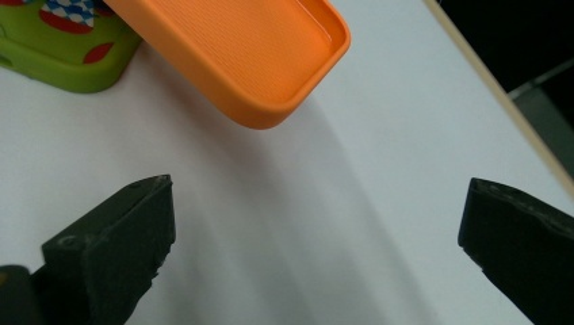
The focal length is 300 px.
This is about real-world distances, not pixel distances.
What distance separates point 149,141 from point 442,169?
20.0cm

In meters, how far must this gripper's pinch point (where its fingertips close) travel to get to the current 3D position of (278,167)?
0.048

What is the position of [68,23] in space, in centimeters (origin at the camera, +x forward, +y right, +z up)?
(12.7, -9.5, 6.0)

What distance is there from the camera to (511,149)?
0.918ft

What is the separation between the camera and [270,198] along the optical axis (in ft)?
0.487

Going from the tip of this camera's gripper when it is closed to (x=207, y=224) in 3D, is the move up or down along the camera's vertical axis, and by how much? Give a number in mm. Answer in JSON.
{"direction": "down", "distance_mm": 21}

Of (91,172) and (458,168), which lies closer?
(91,172)

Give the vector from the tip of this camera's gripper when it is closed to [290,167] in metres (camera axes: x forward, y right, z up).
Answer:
(0.049, -0.007, 0.004)

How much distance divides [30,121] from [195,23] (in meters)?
0.079

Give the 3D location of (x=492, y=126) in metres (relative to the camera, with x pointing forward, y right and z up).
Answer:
(0.283, 0.199, 0.035)

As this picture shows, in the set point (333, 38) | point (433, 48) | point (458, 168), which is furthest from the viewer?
point (433, 48)

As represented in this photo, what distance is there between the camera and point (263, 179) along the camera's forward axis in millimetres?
151

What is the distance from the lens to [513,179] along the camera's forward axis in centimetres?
25.9

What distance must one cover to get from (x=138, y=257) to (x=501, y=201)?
3.49 inches

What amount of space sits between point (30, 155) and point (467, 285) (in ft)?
0.775

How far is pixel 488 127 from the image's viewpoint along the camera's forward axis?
278 mm

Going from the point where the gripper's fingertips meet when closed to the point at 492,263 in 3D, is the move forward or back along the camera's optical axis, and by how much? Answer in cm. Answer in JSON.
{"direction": "back", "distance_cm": 3.5}

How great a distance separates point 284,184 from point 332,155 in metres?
0.040

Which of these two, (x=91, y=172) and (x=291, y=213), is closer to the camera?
(x=91, y=172)

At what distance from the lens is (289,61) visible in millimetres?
112

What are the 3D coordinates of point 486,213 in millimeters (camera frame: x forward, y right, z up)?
(77, 53, -13)

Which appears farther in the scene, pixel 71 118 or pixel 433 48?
pixel 433 48

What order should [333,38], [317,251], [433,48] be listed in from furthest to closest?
[433,48] → [317,251] → [333,38]

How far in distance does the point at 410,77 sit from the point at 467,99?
0.074 meters

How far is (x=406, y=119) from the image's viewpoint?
0.228m

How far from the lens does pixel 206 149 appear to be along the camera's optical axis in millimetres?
144

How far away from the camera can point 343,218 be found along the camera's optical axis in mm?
163
